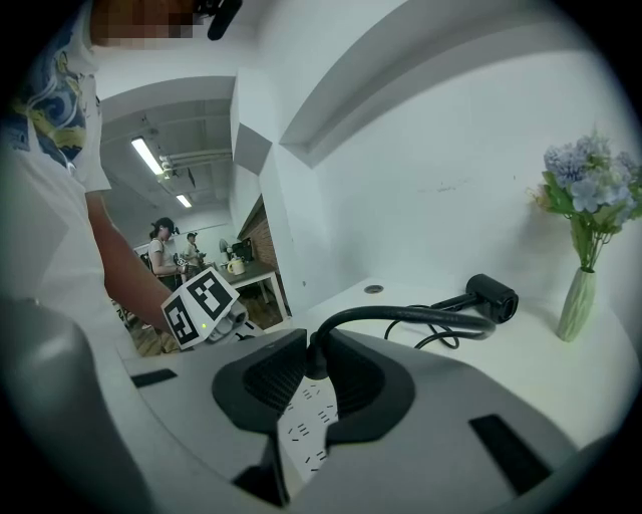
<question>Depth estimate for pixel (200, 215), please.
[A] 121 cm [B] 427 cm [C] 227 cm [D] 805 cm</question>
<answer>[B] 427 cm</answer>
<question>Depth of pixel (232, 276) from the viewer?
[A] 137 cm [B] 200 cm</question>
<answer>[A] 137 cm</answer>
<question>Work out how far the black plug at (316, 357) is from the camera's viewpoint.
[A] 10 cm [B] 17 cm</question>
<answer>[A] 10 cm</answer>
<question>Which is the more distant of pixel (304, 288) and pixel (255, 315)?
[A] pixel (304, 288) [B] pixel (255, 315)</question>
<answer>[B] pixel (255, 315)</answer>
<question>How much is the distance from the black plug at (316, 357) to pixel (232, 276)?
[A] 155 cm [B] 33 cm [C] 56 cm [D] 93 cm</question>
<answer>[A] 155 cm</answer>
<question>How far is pixel (284, 250) from me, looking through this camera?
[A] 31 cm [B] 18 cm [C] 90 cm [D] 53 cm</question>
<answer>[C] 90 cm</answer>
